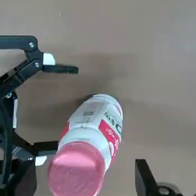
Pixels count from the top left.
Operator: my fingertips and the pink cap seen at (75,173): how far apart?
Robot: 0.5 inches.
